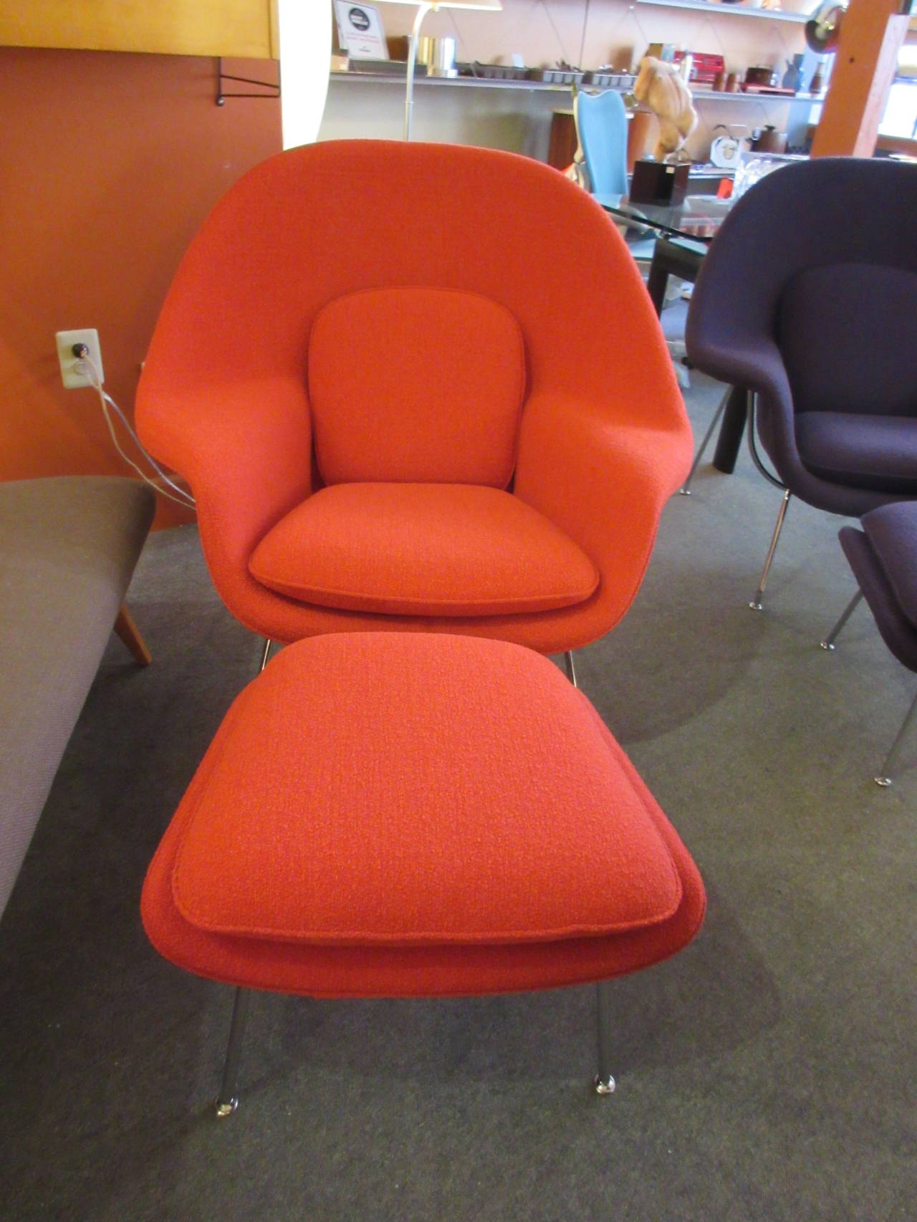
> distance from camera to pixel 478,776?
1.35 m
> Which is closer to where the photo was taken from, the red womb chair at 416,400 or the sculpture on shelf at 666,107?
The red womb chair
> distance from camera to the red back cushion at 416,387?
2.04 m
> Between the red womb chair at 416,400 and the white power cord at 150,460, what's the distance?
0.81 m
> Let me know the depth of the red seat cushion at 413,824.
1.30 m
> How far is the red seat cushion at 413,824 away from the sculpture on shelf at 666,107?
2.95 m
